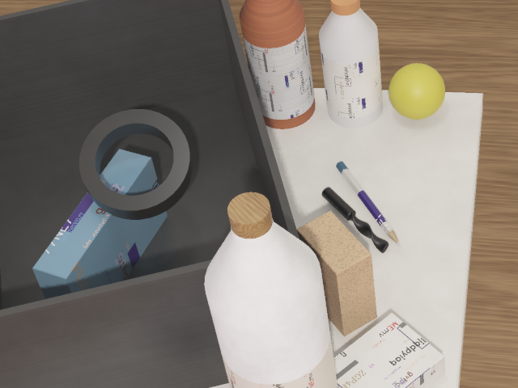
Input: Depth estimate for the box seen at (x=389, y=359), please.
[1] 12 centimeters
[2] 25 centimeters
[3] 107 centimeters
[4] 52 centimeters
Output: 3
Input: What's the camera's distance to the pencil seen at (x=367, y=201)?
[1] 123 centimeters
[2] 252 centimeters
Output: 1
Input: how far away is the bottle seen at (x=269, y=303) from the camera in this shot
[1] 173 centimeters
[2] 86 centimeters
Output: 2
